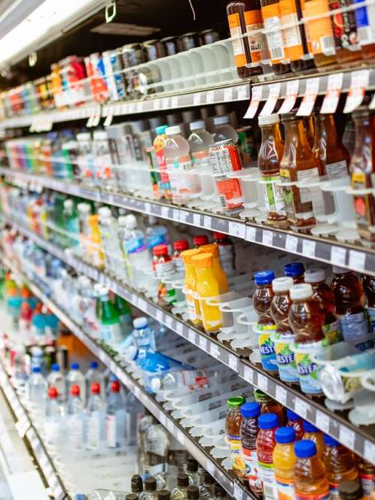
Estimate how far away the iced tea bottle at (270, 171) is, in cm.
187.8
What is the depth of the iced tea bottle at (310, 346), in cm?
169.7
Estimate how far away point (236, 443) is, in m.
2.13
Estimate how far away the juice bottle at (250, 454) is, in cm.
196.5
